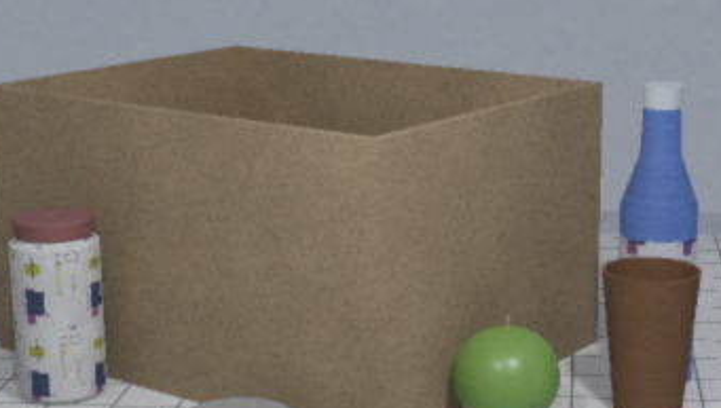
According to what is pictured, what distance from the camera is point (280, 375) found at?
1.13 m

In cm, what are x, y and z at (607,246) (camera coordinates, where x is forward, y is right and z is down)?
(161.7, 25.5, 4.4)

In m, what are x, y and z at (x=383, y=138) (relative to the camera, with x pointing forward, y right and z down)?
(1.043, 0.015, -0.043)

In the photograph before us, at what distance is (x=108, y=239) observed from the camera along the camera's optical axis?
1.22m

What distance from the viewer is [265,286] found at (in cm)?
112.4

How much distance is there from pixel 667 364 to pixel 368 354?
8.53 inches

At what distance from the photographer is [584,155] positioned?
125.7 cm

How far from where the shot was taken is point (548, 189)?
1219 millimetres

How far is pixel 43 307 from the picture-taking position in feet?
3.83

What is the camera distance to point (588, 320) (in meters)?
1.30

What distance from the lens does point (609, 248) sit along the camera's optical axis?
1609mm

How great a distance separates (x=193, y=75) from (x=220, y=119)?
1.128ft
